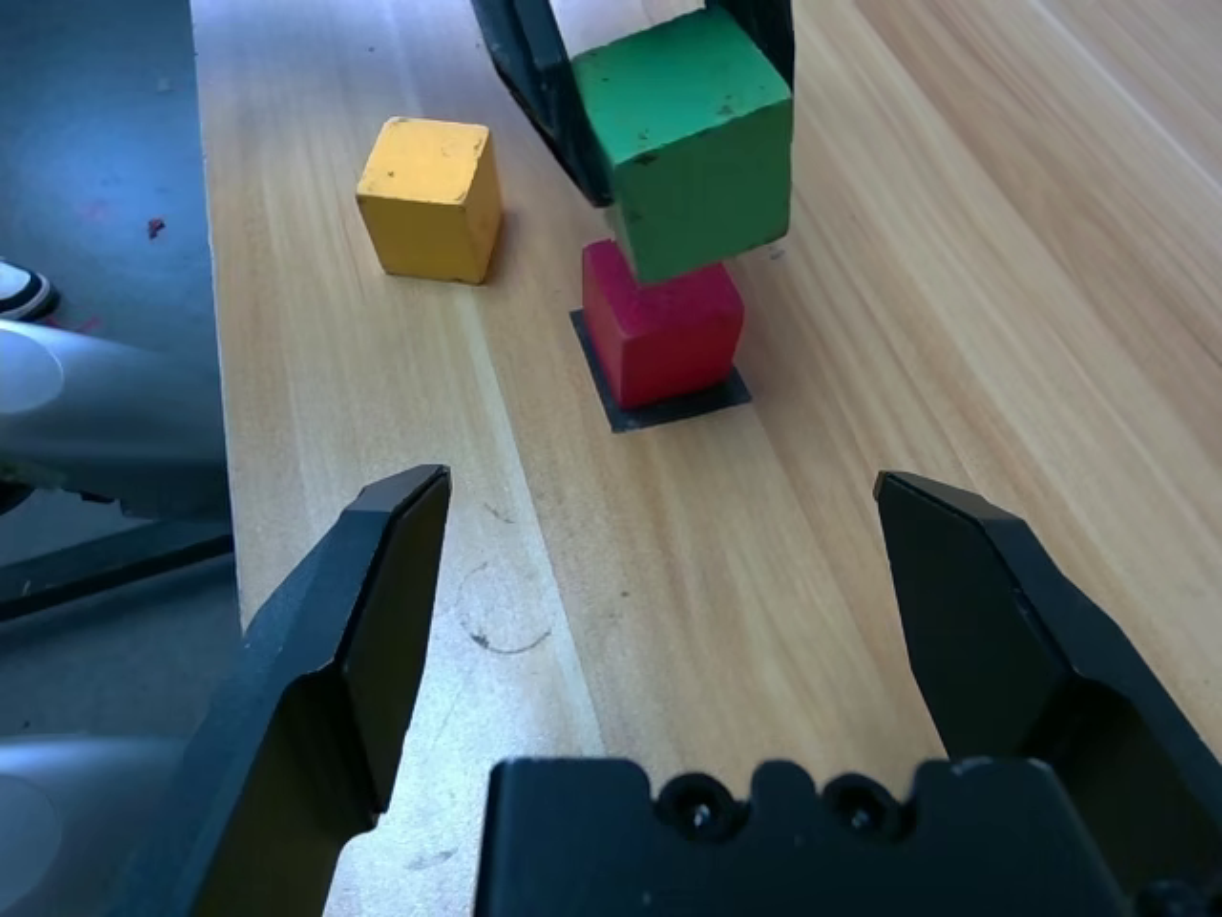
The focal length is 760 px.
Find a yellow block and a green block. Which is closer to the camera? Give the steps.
Yellow block: at (430, 190), depth ≈ 25.0 cm
Green block: at (690, 109), depth ≈ 15.8 cm
Comparison: 15.8 < 25.0
Answer: green block
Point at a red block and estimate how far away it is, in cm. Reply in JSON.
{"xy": [663, 339], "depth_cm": 22.5}
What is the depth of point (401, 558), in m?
0.100
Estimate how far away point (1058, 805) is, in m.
0.059
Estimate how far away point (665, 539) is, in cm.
23.1
